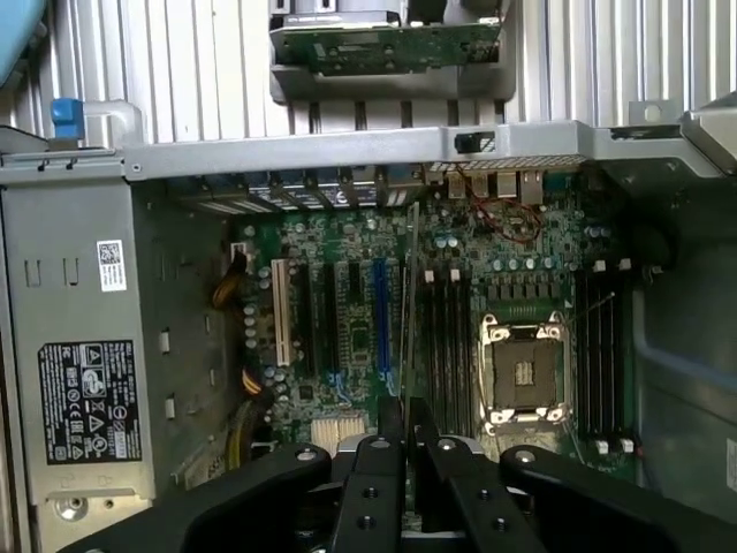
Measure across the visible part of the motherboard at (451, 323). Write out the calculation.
Physical span ≈ 31.5 cm
Opposite edges: (242, 320), (625, 326)
Span in pixels = √((625 − 242)² + (326 − 320)²) = 383 px
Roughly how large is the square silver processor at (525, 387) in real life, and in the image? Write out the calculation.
Physical span ≈ 8.3 cm
Opposite edges: (525, 324), (525, 423)
Span in pixels = 423 − 324 = 99 px
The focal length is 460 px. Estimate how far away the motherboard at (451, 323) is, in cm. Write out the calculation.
Distance = focal length × physical span ÷ span in pixels = 460 × 31.5 ÷ 383 = 37.8 cm
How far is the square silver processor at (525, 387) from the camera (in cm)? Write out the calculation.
Distance = focal length × physical span ÷ span in pixels = 460 × 8.3 ÷ 99 = 38.6 cm
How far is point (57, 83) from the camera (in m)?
0.386
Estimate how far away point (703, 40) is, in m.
0.379
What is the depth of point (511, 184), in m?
0.341
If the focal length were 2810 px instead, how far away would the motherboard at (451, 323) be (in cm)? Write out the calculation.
Distance = focal length × physical span ÷ span in pixels = 2810 × 31.5 ÷ 383 = 231.1 cm
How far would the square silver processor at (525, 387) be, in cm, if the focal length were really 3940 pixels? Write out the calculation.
Distance = focal length × physical span ÷ span in pixels = 3940 × 8.3 ÷ 99 = 330.3 cm
